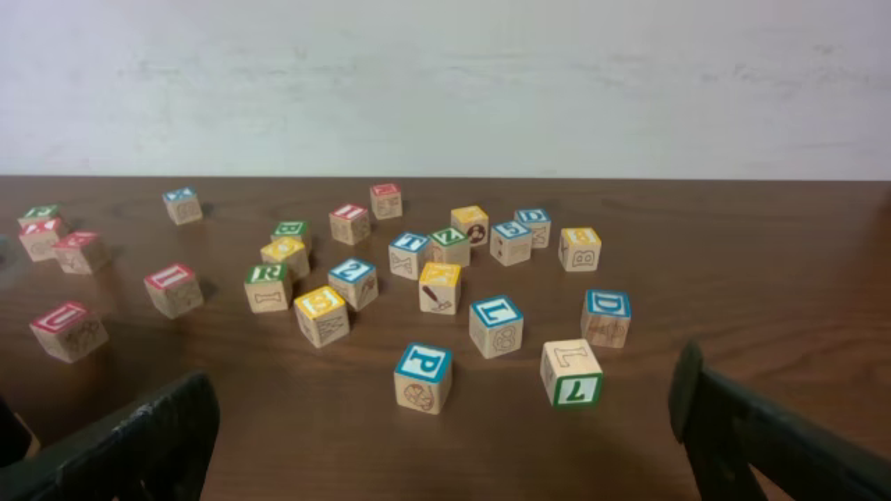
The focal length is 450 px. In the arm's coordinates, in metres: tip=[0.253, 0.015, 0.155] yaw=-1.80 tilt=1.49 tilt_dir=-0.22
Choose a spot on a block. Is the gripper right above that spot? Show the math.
Block: at (422, 376)
Going straight down, the gripper lands: below the image
Error right in the image ≈ -0.018 m
Error up in the image ≈ 0.140 m
Image right, in the arm's axes = (cos(yaw), sin(yaw)) = (cos(-1.80), sin(-1.80)) = (-0.227, -0.974)
Image up, in the arm's axes = (-sin(yaw), cos(yaw)) = (0.974, -0.227)
Move = error right × image right + error up × image up = -0.018 × (-0.227, -0.974) + 0.140 × (0.974, -0.227) = (0.140, -0.014) m
Target = tip + move = (0.253, 0.015) + (0.140, -0.014) = (0.393, 0.001) m
Distance to move = √(0.140² + (-0.014)²) = 0.141 m
Lined up (within 0.02 m)? 0.141 ≥ 0.02, so no
